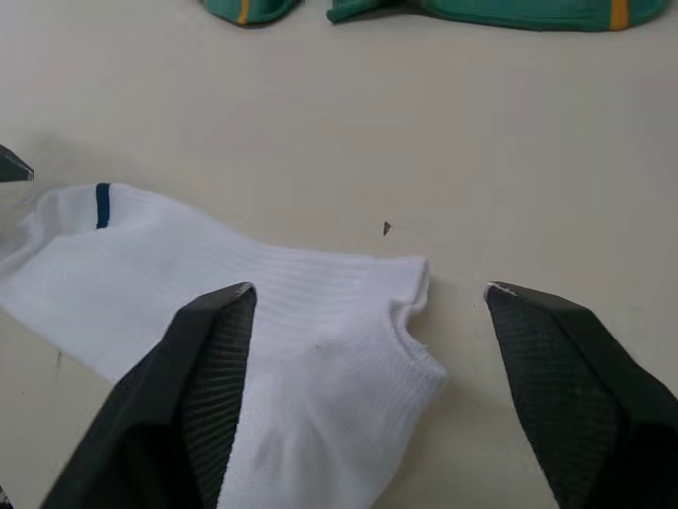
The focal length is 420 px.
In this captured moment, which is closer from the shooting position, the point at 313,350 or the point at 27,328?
the point at 313,350

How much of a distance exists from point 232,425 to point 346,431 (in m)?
0.05

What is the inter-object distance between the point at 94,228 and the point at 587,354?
0.22 meters

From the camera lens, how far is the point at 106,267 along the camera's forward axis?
195 mm

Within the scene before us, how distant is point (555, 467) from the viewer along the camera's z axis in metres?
0.07

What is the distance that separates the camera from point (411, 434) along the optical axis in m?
0.11

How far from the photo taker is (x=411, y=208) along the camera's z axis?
16.4 centimetres

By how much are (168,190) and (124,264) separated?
43 mm

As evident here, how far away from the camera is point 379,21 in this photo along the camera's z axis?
0.836 feet

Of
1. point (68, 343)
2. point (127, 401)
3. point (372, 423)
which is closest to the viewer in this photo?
point (127, 401)

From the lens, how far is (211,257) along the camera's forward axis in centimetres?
18.2

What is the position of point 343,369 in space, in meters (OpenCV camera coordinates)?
(0.001, 0.037, 0.129)

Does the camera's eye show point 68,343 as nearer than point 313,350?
No

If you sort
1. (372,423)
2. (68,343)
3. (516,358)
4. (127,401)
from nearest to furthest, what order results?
(127,401) < (516,358) < (372,423) < (68,343)

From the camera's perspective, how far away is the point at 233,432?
8.1 cm

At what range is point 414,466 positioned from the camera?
0.11 metres

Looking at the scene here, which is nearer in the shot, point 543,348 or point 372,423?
point 543,348

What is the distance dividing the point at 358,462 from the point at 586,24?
8.84 inches

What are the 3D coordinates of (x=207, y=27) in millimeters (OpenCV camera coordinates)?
(-100, -168, 309)

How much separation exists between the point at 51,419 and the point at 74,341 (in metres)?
0.03

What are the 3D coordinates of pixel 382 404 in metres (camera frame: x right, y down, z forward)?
(0.012, 0.044, 0.116)

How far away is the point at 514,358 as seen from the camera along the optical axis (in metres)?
0.09
